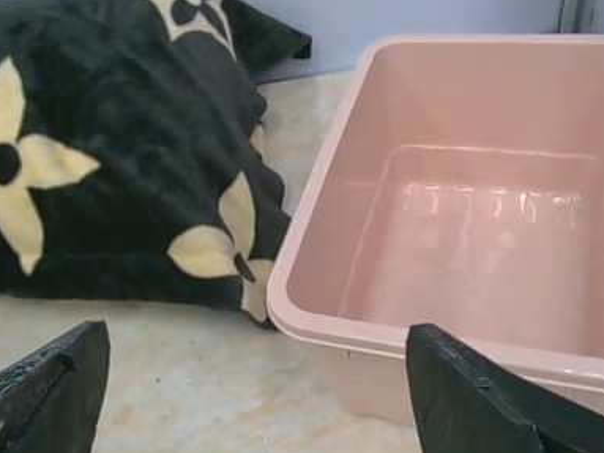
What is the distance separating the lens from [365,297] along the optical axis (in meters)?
0.50

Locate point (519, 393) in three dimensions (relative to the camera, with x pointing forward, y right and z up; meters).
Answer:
(0.103, 0.036, -0.028)

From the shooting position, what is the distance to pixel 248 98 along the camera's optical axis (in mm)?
636

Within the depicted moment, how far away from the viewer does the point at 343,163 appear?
44.0 cm

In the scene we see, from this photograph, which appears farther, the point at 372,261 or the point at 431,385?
the point at 372,261

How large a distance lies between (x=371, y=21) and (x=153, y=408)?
50.6 centimetres

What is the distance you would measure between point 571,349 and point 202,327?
287 millimetres

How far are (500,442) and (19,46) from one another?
528 millimetres

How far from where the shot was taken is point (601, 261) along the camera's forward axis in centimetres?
46.9

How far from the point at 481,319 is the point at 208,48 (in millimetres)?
346

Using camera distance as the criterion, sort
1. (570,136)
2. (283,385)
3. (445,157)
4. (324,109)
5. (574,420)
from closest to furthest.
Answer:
1. (574,420)
2. (283,385)
3. (570,136)
4. (445,157)
5. (324,109)

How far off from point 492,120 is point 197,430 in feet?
1.14

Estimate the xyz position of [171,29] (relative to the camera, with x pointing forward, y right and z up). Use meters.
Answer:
(0.557, -0.118, 0.177)

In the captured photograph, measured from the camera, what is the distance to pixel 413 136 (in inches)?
22.00

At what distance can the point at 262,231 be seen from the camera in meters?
0.52

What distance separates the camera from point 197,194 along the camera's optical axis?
0.48 metres

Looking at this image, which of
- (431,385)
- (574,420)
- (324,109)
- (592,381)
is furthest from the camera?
(324,109)

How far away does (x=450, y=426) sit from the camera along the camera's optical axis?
117 mm

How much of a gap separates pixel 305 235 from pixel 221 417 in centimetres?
17.1

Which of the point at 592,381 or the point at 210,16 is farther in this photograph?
the point at 210,16

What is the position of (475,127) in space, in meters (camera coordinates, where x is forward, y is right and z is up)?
(0.539, 0.148, 0.085)

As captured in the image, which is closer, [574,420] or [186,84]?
[574,420]

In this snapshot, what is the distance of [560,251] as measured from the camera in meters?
0.51
